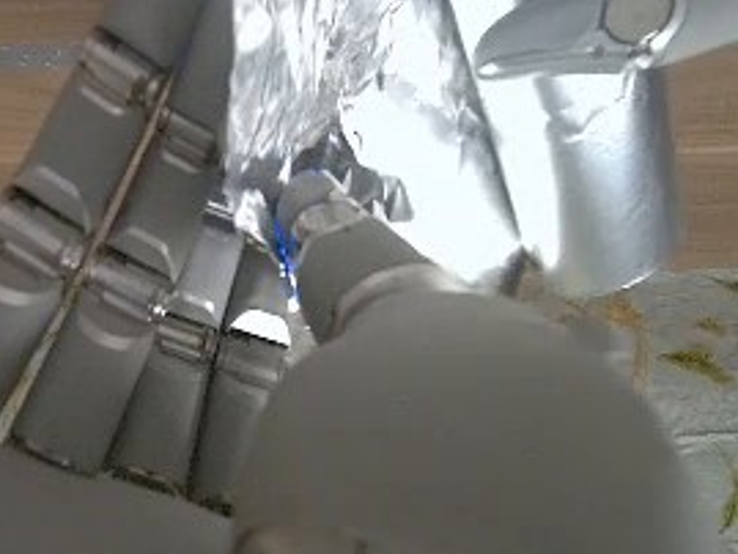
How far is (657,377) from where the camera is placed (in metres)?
0.605

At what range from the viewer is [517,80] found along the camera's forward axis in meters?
0.156

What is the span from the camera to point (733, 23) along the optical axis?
0.504ft

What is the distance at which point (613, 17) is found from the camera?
0.151m

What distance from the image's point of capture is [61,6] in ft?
0.982

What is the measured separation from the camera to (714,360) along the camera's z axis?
2.078 ft

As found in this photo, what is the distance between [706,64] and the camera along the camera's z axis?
1.496 ft
